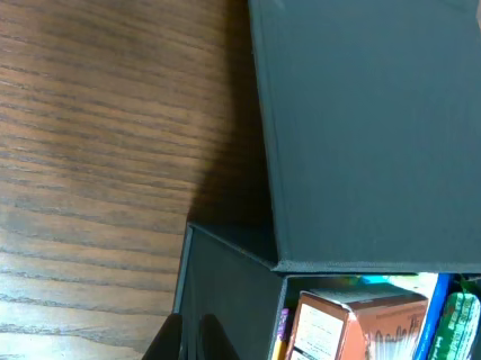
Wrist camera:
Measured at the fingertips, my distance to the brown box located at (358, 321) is 82 mm.
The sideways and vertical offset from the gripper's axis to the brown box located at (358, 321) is 67 mm right and 31 mm down.
